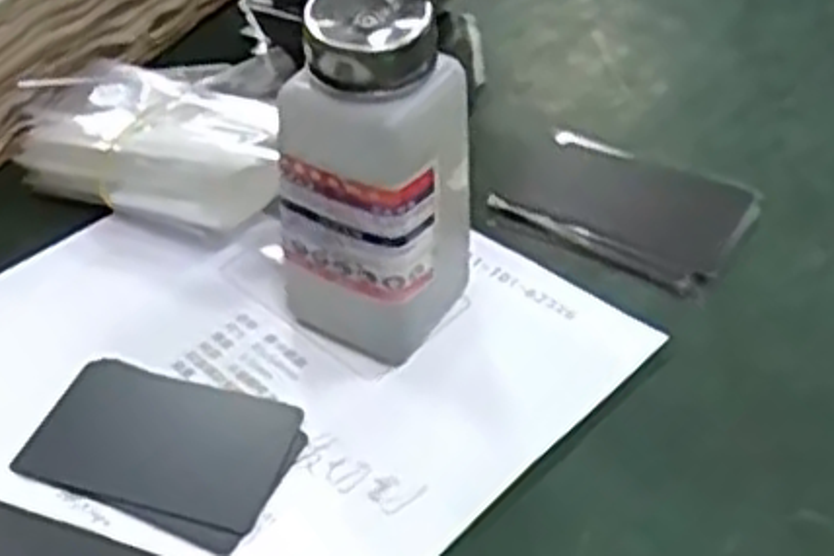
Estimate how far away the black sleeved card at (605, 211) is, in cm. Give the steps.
Opposite edges: (500, 149), (732, 250)
Real size ≈ 10.2 cm
Size in pixels = √((732 − 500)² + (250 − 149)²) = 253 px
Focal length ≈ 1170 px
Distance = focal length × real size / size in pixels = 1170 × 10.2 / 253 = 47.2 cm
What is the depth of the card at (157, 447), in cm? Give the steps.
Opposite edges: (46, 416), (281, 479)
Real size ≈ 8.3 cm
Size in pixels = √((281 − 46)² + (479 − 416)²) = 243 px
Distance = focal length × real size / size in pixels = 1170 × 8.3 / 243 = 40.0 cm
